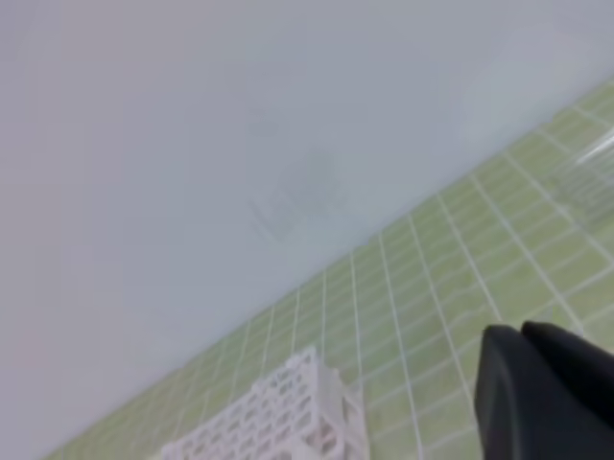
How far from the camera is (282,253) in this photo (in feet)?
2.68

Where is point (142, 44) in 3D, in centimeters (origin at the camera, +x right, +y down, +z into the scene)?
(-17.7, -23.3, 67.6)

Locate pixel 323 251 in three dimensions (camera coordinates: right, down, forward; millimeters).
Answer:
(38, 7, 813)

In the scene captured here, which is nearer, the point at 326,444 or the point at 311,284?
the point at 326,444

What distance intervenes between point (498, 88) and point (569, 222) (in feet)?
0.83

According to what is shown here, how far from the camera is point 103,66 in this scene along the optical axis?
688mm

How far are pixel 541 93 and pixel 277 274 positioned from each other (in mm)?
412

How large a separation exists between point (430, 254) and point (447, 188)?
147 mm

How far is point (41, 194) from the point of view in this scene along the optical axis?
77.1cm

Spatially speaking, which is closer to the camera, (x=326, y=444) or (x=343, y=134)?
(x=326, y=444)

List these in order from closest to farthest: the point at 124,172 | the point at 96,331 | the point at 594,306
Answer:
the point at 594,306
the point at 124,172
the point at 96,331

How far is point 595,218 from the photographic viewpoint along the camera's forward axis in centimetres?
50.4

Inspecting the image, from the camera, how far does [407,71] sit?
700 mm

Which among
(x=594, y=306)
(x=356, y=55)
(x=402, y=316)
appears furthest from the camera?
(x=356, y=55)

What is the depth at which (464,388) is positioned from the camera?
1.455 ft

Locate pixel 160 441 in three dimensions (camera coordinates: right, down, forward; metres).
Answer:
(-0.168, 0.241, 0.727)

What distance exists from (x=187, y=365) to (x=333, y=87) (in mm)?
457

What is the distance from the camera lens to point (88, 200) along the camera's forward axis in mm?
784

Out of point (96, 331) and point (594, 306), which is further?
point (96, 331)

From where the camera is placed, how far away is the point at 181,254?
0.82 metres

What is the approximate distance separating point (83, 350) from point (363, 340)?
0.50m

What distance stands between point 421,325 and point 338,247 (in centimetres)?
27.8

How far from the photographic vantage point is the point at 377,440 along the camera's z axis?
0.46 meters
